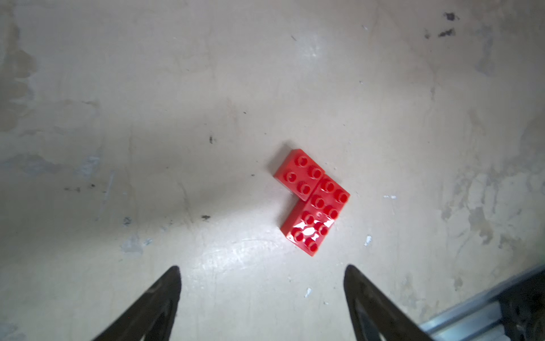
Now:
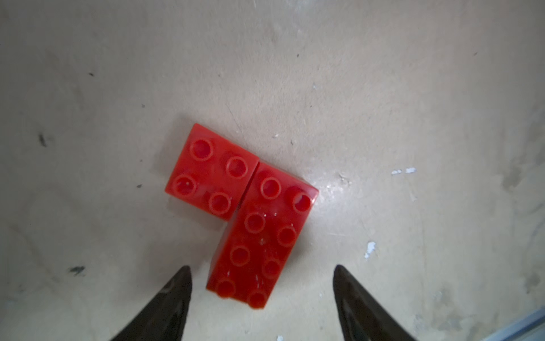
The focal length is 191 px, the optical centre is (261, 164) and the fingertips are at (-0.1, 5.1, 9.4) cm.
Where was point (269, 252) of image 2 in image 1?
[323, 221]
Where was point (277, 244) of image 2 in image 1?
[328, 218]
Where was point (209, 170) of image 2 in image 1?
[303, 172]
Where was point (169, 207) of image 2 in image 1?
[264, 190]
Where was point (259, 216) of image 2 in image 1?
[322, 200]
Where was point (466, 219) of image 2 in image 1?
[421, 233]
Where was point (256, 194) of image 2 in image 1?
[321, 188]
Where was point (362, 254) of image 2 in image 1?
[363, 242]
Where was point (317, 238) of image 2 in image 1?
[340, 226]
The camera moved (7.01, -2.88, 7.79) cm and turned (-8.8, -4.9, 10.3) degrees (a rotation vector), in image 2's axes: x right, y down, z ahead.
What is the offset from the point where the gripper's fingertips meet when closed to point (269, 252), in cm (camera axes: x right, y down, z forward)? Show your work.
In image 1: (323, 221)
Lens distortion: small
Corrected for the turn = (323, 221) rotated by (8.8, 4.9, -10.3) degrees = (346, 178)
Disparity in x = 346 - 269 = 77 px
Pixels from centre = 346 - 261 = 85 px
Depth = (focal length * move right - pixels from centre * move ahead) / disparity = (191 * 7.01 - 85 * 7.79) / 77 = (1338.91 - 662.15) / 77 = 676.76 / 77 = 8.8 cm
Right of the camera: about 0.4 cm
Down from the camera: about 3.8 cm
From the fingertips = (right, down, depth) - fingertips = (0.4, 3.8, 8.8) - (-0.1, 5.1, 9.4) = (0.5, -1.3, -0.6) cm
Between the fingers? maybe
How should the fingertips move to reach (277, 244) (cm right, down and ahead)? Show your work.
In image 1: (328, 218)
Lens distortion: small
Corrected for the turn = (328, 218) rotated by (8.8, 4.9, -10.3) degrees = (351, 175)
Disparity in x = 351 - 277 = 74 px
Pixels from centre = 351 - 261 = 90 px
Depth = (focal length * move right - pixels from centre * move ahead) / disparity = (191 * 7.01 - 90 * 7.79) / 74 = (1338.91 - 701.1) / 74 = 637.81 / 74 = 8.6 cm
Right of the camera: about 0.7 cm
Down from the camera: about 3.4 cm
From the fingertips = (right, down, depth) - fingertips = (0.7, 3.4, 8.6) - (-0.1, 5.1, 9.4) = (0.8, -1.7, -0.8) cm
Between the fingers? no
